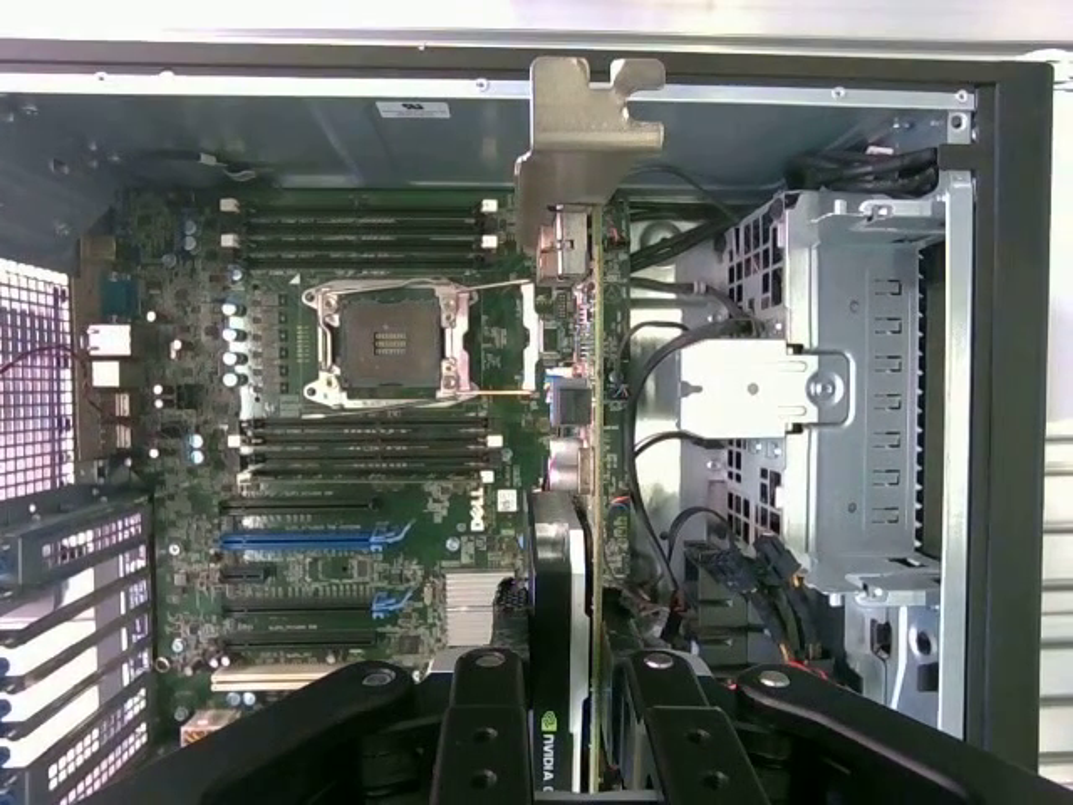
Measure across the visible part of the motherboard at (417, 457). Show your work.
Physical span ≈ 28.7 cm
Opposite edges: (133, 457), (619, 457)
Span in pixels = 619 − 133 = 486 px
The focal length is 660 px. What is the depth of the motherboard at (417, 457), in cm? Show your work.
Distance = focal length × physical span / span in pixels = 660 × 28.7 / 486 = 39.0 cm
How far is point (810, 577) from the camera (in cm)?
28.8
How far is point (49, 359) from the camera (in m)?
0.33
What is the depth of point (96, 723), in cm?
33.4
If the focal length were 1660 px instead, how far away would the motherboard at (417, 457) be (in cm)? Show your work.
Distance = focal length × physical span / span in pixels = 1660 × 28.7 / 486 = 98.0 cm
